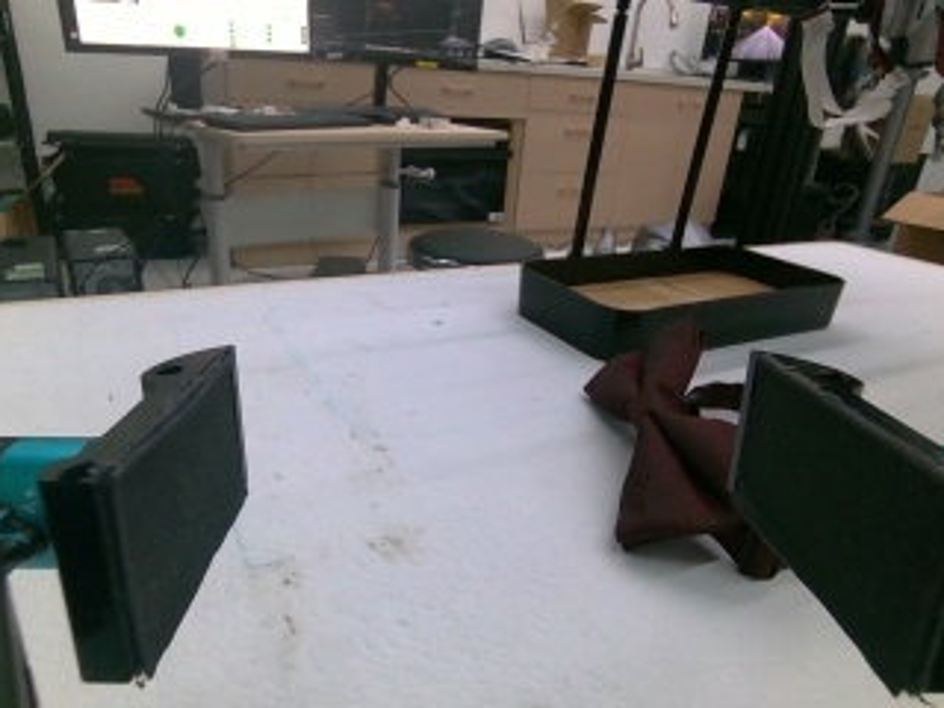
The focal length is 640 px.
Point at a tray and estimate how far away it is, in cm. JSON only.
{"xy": [753, 302], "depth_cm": 36.3}
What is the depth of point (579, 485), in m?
0.234
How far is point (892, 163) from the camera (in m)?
3.378
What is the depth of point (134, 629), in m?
0.066
